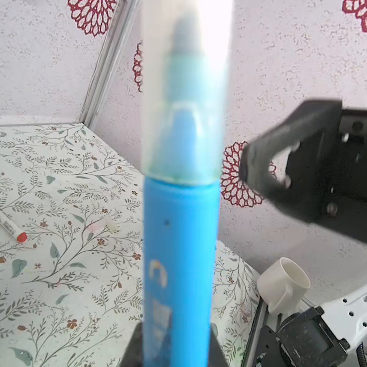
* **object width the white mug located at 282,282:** 4.6 inches
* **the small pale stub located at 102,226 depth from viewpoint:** 21.7 inches
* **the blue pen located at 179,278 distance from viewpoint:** 2.1 inches
